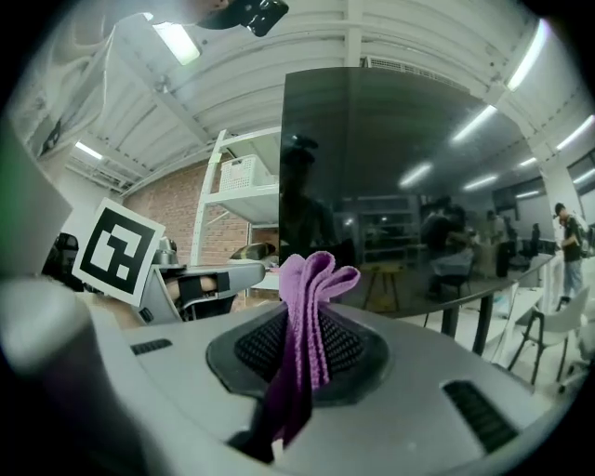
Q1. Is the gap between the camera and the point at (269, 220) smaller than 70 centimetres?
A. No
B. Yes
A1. A. No

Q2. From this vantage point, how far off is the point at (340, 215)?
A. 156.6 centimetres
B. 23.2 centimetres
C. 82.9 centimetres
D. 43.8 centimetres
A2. B. 23.2 centimetres

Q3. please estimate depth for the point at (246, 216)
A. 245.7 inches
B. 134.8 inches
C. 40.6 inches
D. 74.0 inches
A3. C. 40.6 inches

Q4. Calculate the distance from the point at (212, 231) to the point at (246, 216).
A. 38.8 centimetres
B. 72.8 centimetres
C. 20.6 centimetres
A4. B. 72.8 centimetres

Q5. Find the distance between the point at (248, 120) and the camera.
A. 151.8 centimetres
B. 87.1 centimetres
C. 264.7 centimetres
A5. A. 151.8 centimetres

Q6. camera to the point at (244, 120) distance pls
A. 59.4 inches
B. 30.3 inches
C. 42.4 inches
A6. A. 59.4 inches

